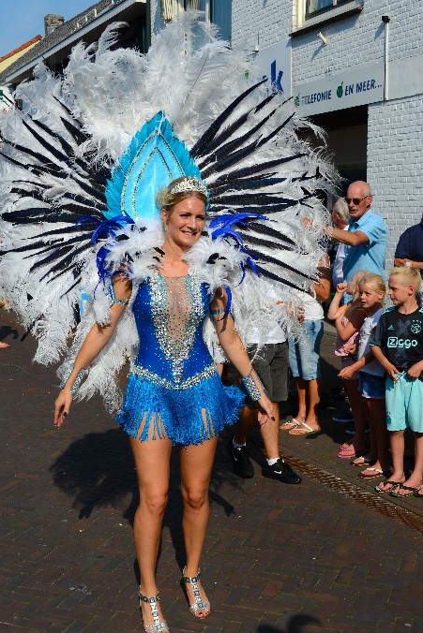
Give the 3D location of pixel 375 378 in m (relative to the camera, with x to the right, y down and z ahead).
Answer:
(1.23, 0.47, 5.71)

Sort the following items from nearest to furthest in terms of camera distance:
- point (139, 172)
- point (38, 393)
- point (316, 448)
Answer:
point (139, 172) → point (316, 448) → point (38, 393)

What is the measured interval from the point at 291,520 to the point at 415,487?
991 mm

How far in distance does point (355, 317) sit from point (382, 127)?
222 inches

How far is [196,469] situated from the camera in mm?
3626

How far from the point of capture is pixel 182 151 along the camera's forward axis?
3717 mm

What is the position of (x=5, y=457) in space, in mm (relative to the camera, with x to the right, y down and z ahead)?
(-1695, 1159, 6248)

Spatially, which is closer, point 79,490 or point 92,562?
point 92,562

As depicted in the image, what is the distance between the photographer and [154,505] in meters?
3.52

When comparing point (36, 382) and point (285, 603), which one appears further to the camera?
point (36, 382)

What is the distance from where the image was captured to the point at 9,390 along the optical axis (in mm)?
8692

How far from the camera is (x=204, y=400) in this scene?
143 inches

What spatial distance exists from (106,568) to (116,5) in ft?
58.7

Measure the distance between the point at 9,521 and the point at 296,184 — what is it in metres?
2.82

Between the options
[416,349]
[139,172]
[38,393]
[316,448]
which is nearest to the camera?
[139,172]

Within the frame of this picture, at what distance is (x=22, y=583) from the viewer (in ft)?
13.3

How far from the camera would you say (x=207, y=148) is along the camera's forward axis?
3817 millimetres

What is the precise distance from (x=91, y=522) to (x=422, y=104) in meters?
7.38

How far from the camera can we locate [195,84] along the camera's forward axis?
3794 mm

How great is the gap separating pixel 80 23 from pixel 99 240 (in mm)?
20700

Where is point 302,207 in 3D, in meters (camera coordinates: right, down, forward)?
(0.47, -0.57, 3.99)

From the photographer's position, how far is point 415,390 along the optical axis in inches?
208
